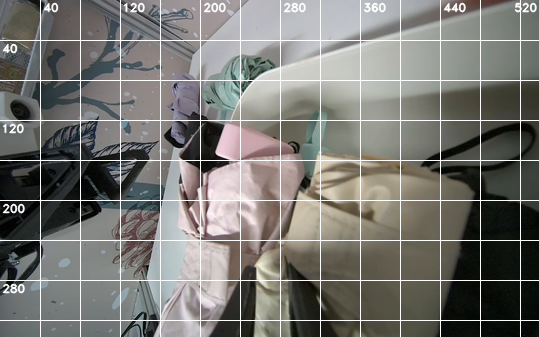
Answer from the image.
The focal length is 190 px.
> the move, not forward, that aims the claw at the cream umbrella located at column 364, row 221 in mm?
Right: 32 millimeters, up: 43 millimeters.
